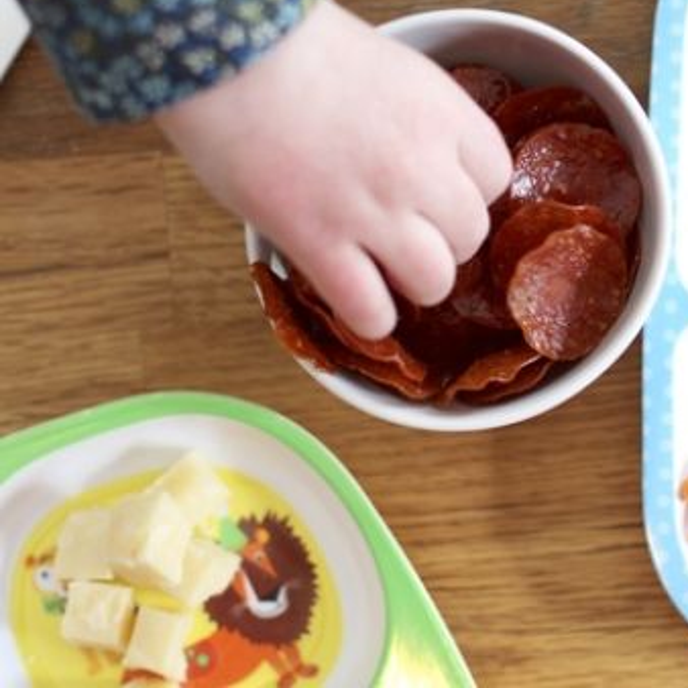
Could a parallel gripper set to 4 centimetres close around the white ceramic bowl located at [629, 127]?
No.
Tell me the actual length of the pepperoni slice located at [351, 336]. A rough figure will do.
Approximately 4 centimetres.
